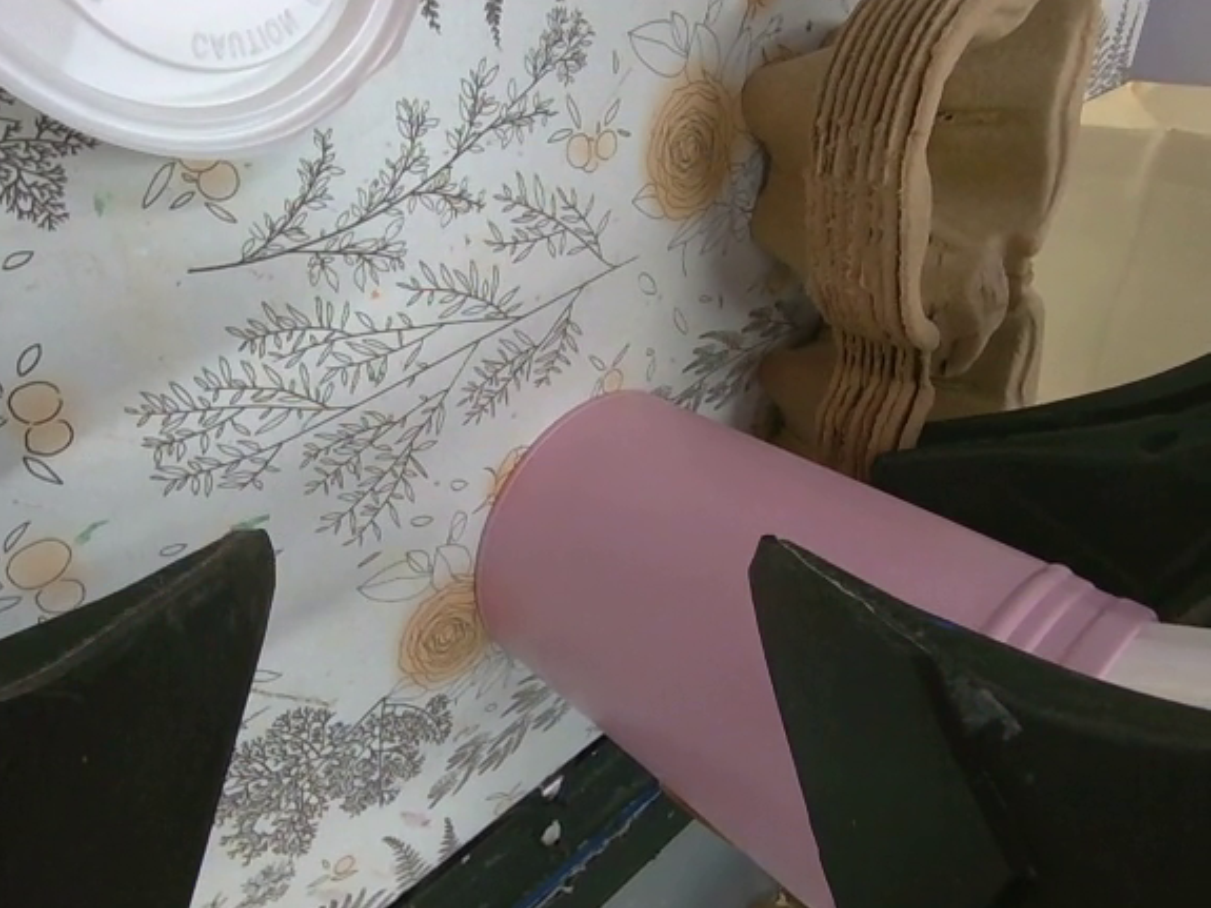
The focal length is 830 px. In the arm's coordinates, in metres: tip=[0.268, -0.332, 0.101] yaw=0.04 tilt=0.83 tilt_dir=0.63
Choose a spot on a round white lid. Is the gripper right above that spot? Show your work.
Round white lid: pixel (180, 49)
Where the gripper would land: (295, 421)
Error right in the picture: about -0.021 m
Error up in the picture: about 0.083 m
Picture right, in the arm's axes = (cos(yaw), sin(yaw)) = (cos(0.04), sin(0.04)) = (0.999, 0.040)
Picture up, in the arm's axes = (-sin(yaw), cos(yaw)) = (-0.040, 0.999)
Move = error right * picture right + error up * picture up = -0.021 * (0.999, 0.040) + 0.083 * (-0.040, 0.999) = (-0.024, 0.082) m
New position = tip + move = (0.268, -0.332) + (-0.024, 0.082) = (0.244, -0.250) m
Length of the move = sqrt((-0.024)^2 + 0.082^2) = 0.085 m
Lined up (within 0.02 m)? 0.085 >= 0.02, so no
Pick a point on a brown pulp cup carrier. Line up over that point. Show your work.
Brown pulp cup carrier: pixel (919, 137)
Where the gripper would land: (295, 421)
Error right in the picture: about 0.140 m
Error up in the picture: about 0.063 m
Picture right, in the arm's axes = (cos(yaw), sin(yaw)) = (cos(0.04), sin(0.04)) = (0.999, 0.040)
Picture up, in the arm's axes = (-sin(yaw), cos(yaw)) = (-0.040, 0.999)
Move = error right * picture right + error up * picture up = 0.140 * (0.999, 0.040) + 0.063 * (-0.040, 0.999) = (0.137, 0.069) m
New position = tip + move = (0.268, -0.332) + (0.137, 0.069) = (0.405, -0.263) m
Length of the move = sqrt(0.137^2 + 0.069^2) = 0.153 m
Lined up already (within 0.02 m)? 0.153 >= 0.02, so no
